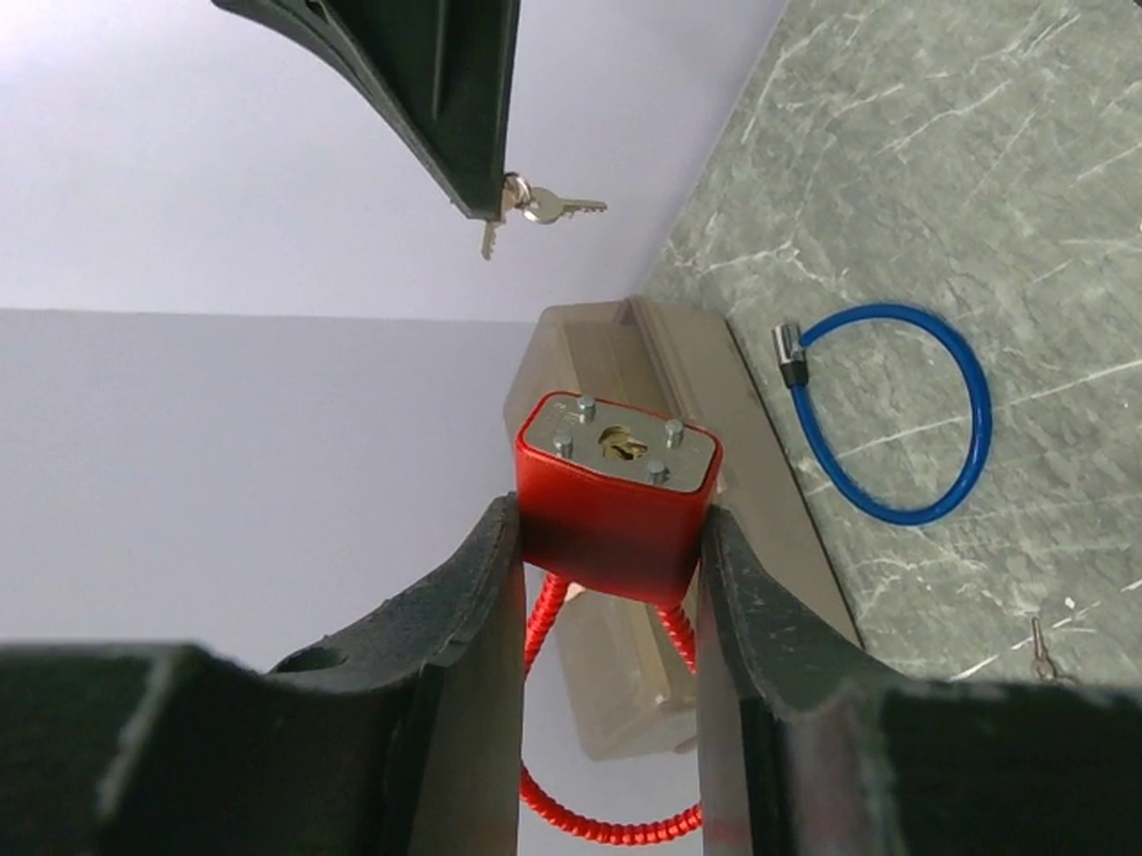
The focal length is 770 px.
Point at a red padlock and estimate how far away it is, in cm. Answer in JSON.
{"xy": [614, 464], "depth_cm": 12.5}
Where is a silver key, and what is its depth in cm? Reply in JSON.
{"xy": [546, 205], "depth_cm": 27.6}
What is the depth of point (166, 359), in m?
0.85
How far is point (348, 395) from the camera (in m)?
0.91
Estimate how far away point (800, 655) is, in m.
0.08
